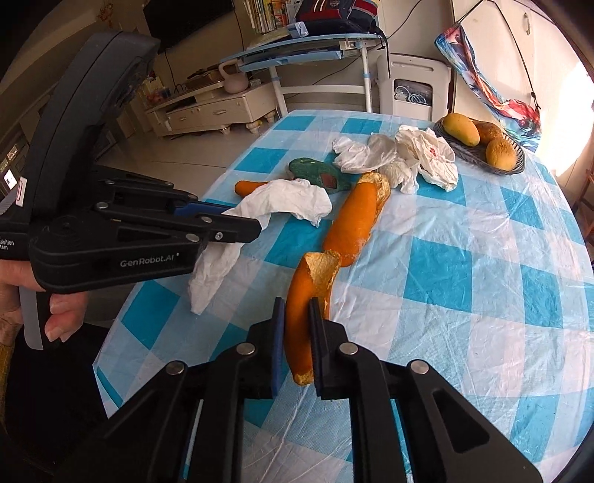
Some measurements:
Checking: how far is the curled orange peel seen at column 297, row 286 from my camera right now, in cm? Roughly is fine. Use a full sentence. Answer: From where the picture was taken, the curled orange peel seen at column 297, row 286 is about 13 cm away.
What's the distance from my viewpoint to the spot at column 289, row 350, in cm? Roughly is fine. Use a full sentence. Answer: The distance between the lens and the spot at column 289, row 350 is 11 cm.
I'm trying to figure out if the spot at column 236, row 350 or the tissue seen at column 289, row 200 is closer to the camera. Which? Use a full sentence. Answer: When the spot at column 236, row 350 and the tissue seen at column 289, row 200 are compared by distance to the camera, the closer is the spot at column 236, row 350.
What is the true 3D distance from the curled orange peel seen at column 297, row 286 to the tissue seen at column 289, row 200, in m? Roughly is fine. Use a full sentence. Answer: The vector from the curled orange peel seen at column 297, row 286 to the tissue seen at column 289, row 200 has a length of 0.07 m.
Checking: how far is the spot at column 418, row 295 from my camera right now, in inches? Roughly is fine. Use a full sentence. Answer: The spot at column 418, row 295 lies at roughly 5 in from the camera.
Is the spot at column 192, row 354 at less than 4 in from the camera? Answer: Nope
